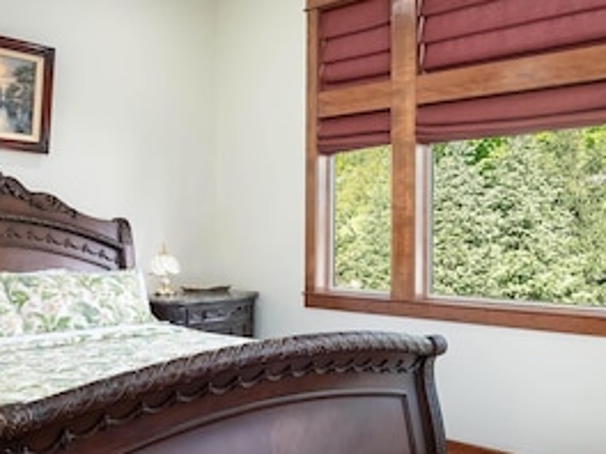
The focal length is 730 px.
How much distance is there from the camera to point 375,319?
15.2 ft

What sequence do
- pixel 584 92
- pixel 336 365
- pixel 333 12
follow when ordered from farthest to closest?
pixel 333 12 → pixel 584 92 → pixel 336 365

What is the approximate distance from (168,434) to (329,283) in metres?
2.87

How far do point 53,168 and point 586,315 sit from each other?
309 centimetres

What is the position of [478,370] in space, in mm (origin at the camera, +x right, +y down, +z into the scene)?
(946, 799, 4261)

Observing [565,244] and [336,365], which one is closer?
[336,365]

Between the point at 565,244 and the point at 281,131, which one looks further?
the point at 281,131

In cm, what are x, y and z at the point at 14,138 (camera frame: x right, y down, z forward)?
(-172, -53, 414)

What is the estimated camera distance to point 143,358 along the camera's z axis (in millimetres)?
3057

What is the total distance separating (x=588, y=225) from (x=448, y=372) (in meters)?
1.10

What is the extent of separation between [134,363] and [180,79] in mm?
2839

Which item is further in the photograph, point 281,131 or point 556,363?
point 281,131

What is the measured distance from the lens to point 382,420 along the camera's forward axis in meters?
3.01

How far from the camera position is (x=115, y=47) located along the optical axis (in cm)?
477

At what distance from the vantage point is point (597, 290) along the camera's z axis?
13.1 ft

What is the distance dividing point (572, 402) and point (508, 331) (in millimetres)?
464

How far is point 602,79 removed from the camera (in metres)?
3.90

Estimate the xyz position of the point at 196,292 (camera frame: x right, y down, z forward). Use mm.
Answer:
(-763, 459, 5054)

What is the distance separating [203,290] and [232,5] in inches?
84.0

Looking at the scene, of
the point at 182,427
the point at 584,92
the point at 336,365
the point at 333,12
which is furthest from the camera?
the point at 333,12

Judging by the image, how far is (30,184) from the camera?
425 cm

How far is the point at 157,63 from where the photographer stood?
5.07 metres

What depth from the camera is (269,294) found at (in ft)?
17.0
